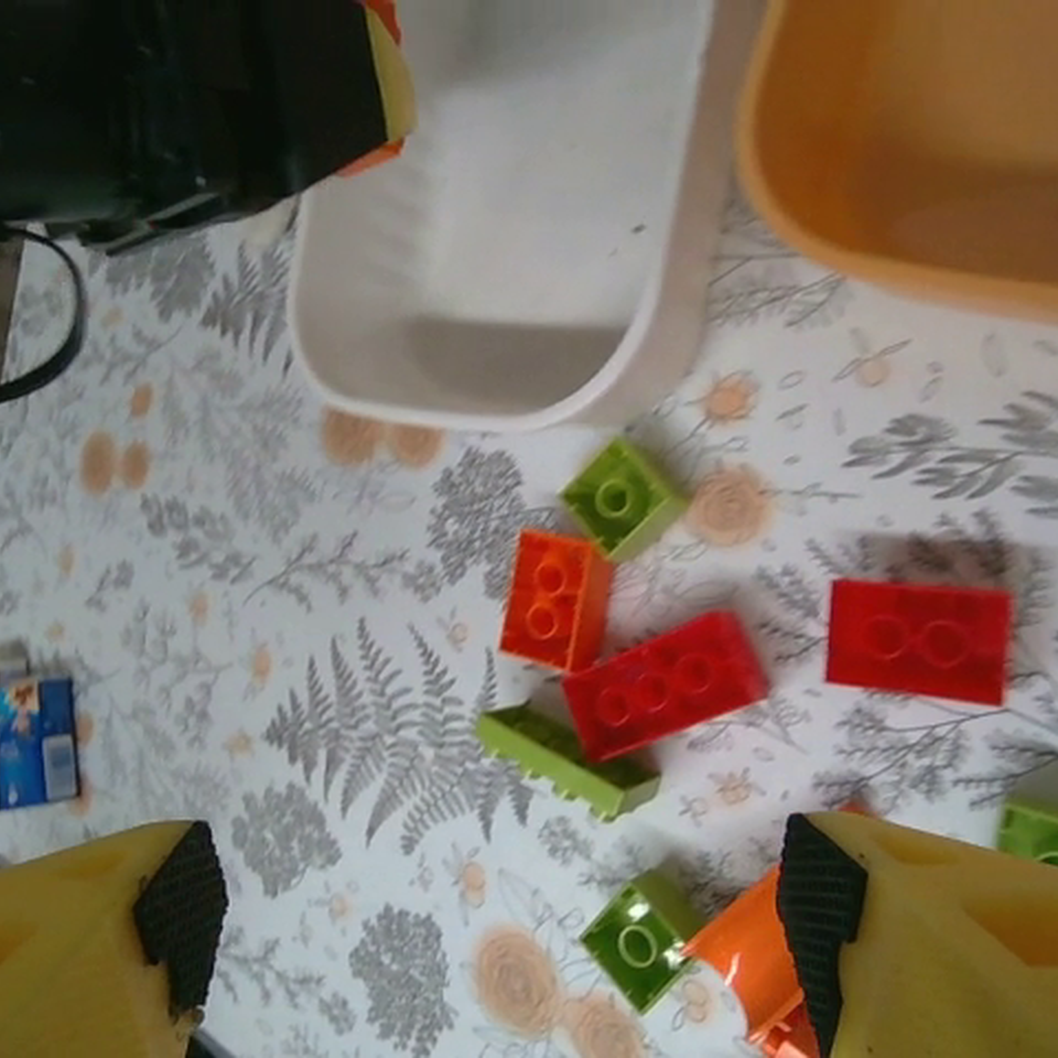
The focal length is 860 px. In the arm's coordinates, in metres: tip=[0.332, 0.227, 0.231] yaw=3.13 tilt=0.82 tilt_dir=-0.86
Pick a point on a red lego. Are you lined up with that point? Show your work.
Red lego: pixel (898, 638)
Where the gripper would land, going straight down: (892, 715)
Offset right in the image ~ 0.007 m
Offset up in the image ~ 0.024 m
Image right, in the arm's axes = (cos(yaw), sin(yaw)) = (cos(3.13), sin(3.13)) = (-1.000, 0.012)
Image up, in the arm's axes = (-sin(yaw), cos(yaw)) = (-0.012, -1.000)
Move = offset right * image right + offset up * image up = 0.007 * (-1.000, 0.012) + 0.024 * (-0.012, -1.000) = (-0.007, -0.024) m
New position = tip + move = (0.332, 0.227) + (-0.007, -0.024) = (0.325, 0.203) m
Distance to move = sqrt((-0.007)**2 + (-0.024)**2) = 0.025 m
Lined up (within 0.02 m)? 0.025 >= 0.02, so no
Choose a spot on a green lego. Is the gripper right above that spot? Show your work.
Green lego: pixel (624, 501)
Where the gripper would land, going straight down: (892, 715)
Offset right in the image ~ -0.083 m
Offset up in the image ~ 0.076 m
Image right, in the arm's axes = (cos(yaw), sin(yaw)) = (cos(3.13), sin(3.13)) = (-1.000, 0.012)
Image up, in the arm's axes = (-sin(yaw), cos(yaw)) = (-0.012, -1.000)
Move = offset right * image right + offset up * image up = -0.083 * (-1.000, 0.012) + 0.076 * (-0.012, -1.000) = (0.082, -0.077) m
New position = tip + move = (0.332, 0.227) + (0.082, -0.077) = (0.414, 0.150) m
Distance to move = sqrt(0.082**2 + (-0.077)**2) = 0.112 m
Lined up (within 0.02 m)? 0.112 >= 0.02, so no
